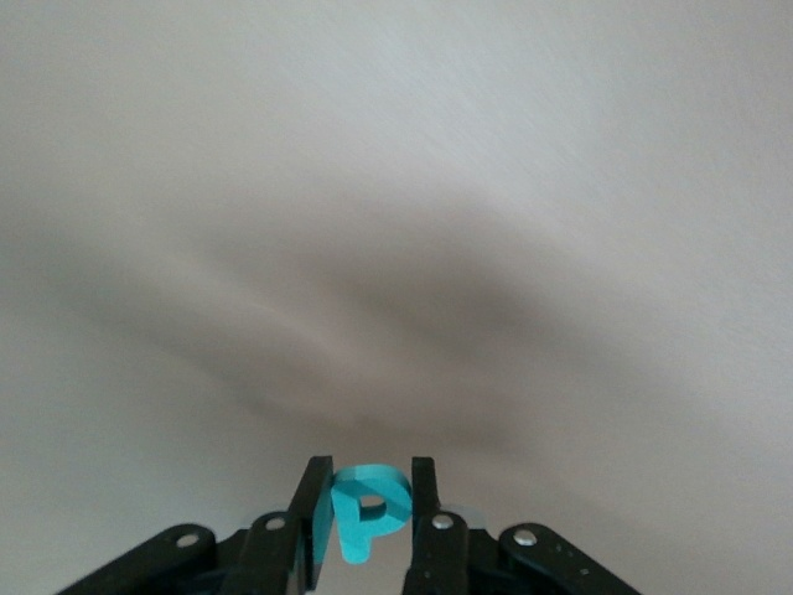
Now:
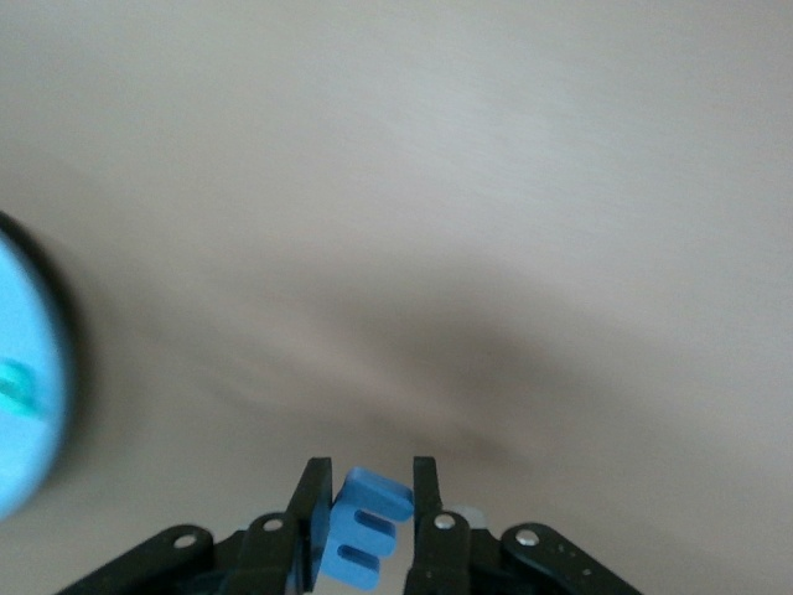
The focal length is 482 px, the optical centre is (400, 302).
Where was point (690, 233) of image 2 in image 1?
[563, 184]
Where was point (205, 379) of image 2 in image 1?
[29, 322]
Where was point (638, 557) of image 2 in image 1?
[492, 523]
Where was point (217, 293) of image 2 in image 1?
[37, 223]
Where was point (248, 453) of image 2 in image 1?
[84, 405]
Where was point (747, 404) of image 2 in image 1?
[609, 374]
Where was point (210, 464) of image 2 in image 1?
[42, 415]
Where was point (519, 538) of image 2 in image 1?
on the gripper
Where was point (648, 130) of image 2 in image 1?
[524, 60]
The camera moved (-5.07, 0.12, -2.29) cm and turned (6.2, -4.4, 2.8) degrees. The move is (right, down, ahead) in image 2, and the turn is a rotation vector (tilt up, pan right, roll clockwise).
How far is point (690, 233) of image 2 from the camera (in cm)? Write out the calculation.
Match in image 1: (563, 184)
Lens distortion: small
Corrected for the turn = (563, 184) rotated by (-6.2, 4.4, -2.8) degrees = (597, 227)
Disparity in x = 597 - 690 = -93 px
Pixels from centre = 597 - 400 = 197 px
Depth = (focal length * move right - pixels from centre * move ahead) / disparity = (482 * (-5.07) - 197 * (-2.29)) / (-93) = (-2443.74 - (-451.13)) / (-93) = -1992.61 / (-93) = 21.4 cm
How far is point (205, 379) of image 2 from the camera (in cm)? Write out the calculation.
Match in image 1: (29, 322)
Lens distortion: small
Corrected for the turn = (29, 322) rotated by (-6.2, 4.4, -2.8) degrees = (83, 389)
Disparity in x = 83 - 205 = -122 px
Pixels from centre = 83 - 400 = -317 px
Depth = (focal length * move right - pixels from centre * move ahead) / disparity = (482 * (-5.07) - (-317) * (-2.29)) / (-122) = (-2443.74 - 725.93) / (-122) = -3169.67 / (-122) = 26.0 cm
